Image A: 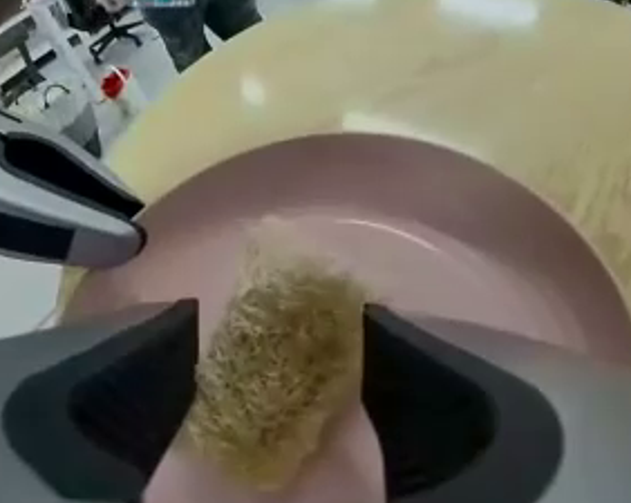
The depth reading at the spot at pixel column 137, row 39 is 83.9 inches.
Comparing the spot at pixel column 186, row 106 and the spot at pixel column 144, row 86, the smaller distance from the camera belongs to the spot at pixel column 186, row 106.
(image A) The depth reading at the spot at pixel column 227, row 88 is 11.0 inches.
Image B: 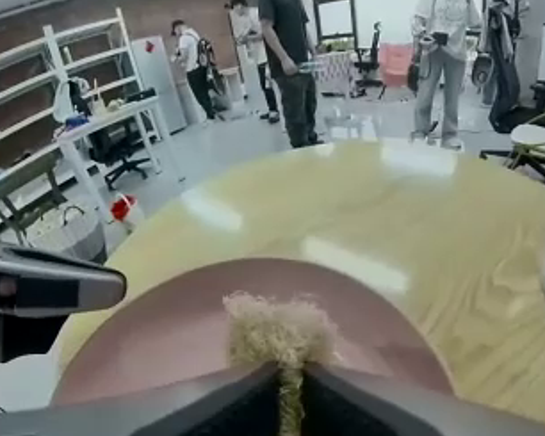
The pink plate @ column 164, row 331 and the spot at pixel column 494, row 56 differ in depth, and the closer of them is the pink plate @ column 164, row 331.
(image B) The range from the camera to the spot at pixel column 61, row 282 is 5.7 inches.
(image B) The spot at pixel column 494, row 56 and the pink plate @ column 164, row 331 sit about 92.7 inches from each other.
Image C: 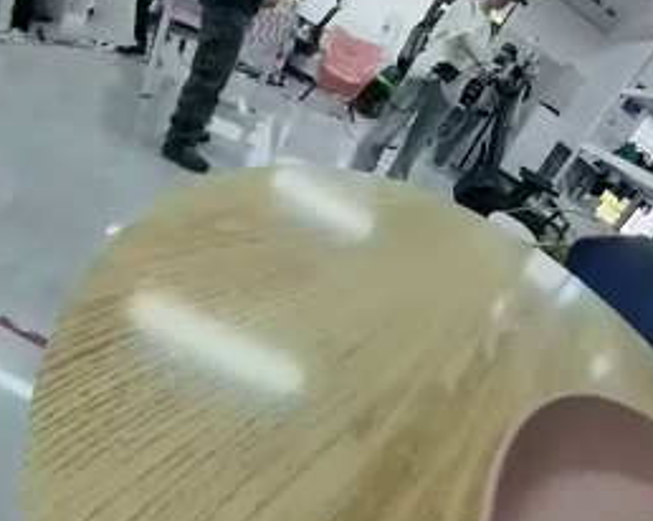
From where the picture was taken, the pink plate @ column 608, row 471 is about 4.7 inches away.
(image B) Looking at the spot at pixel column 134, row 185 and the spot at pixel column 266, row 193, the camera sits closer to the spot at pixel column 266, row 193.
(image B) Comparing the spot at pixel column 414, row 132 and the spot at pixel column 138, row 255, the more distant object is the spot at pixel column 414, row 132.
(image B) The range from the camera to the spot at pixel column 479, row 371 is 5.0 inches.
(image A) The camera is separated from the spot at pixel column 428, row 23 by 10.5 inches.
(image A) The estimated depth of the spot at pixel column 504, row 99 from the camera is 8.1 inches.
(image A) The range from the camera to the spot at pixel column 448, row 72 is 9.0 inches.
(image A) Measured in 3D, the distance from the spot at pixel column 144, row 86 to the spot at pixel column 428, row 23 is 84.7 inches.
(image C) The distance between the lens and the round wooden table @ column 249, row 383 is 6.1 inches.
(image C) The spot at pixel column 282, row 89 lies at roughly 172.5 inches from the camera.
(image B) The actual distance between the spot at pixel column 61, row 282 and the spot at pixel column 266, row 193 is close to 10.2 inches.
